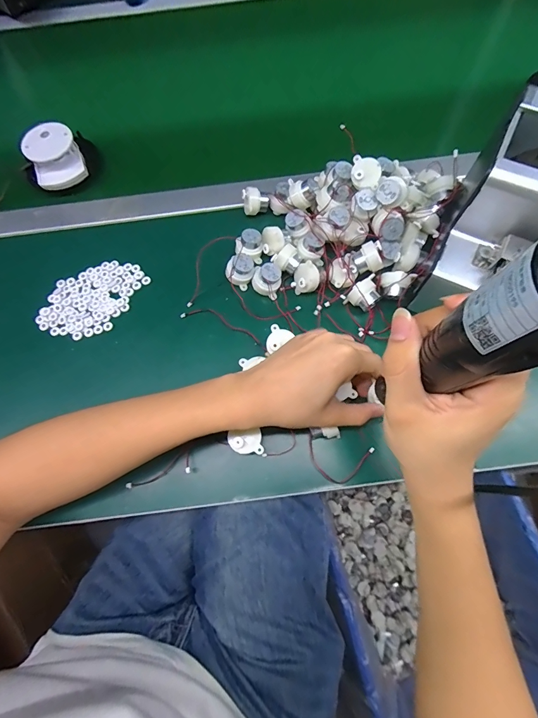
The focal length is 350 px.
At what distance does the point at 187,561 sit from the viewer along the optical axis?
1.536 feet

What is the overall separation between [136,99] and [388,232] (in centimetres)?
70.5

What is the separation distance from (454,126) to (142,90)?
0.708 m

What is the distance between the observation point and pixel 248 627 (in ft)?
1.303

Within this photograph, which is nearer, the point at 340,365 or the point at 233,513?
the point at 340,365

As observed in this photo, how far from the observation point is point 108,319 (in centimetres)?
40.6

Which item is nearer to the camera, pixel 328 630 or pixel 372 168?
pixel 372 168

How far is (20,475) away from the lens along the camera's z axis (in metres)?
0.292

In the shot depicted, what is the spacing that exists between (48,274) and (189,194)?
0.203 metres

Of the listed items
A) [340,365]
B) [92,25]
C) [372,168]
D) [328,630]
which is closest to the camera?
[340,365]

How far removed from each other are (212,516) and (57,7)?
0.851 m

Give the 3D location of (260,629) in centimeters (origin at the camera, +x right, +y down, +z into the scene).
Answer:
(-0.9, 29.1, 39.6)

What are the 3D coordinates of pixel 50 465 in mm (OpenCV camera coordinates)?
(-181, 87, 296)

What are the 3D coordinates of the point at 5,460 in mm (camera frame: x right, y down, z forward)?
(-216, 82, 292)

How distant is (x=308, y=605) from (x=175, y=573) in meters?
0.170

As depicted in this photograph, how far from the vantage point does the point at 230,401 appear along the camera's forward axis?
0.295 meters

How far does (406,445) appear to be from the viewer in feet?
0.750

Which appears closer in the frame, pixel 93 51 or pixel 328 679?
pixel 328 679

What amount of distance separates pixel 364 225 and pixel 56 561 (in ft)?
3.041

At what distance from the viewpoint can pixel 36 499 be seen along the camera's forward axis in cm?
30.2

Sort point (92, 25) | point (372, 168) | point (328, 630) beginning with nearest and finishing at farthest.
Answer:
point (372, 168) < point (328, 630) < point (92, 25)

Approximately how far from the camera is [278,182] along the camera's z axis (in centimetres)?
42.5

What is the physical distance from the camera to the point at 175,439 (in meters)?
0.302
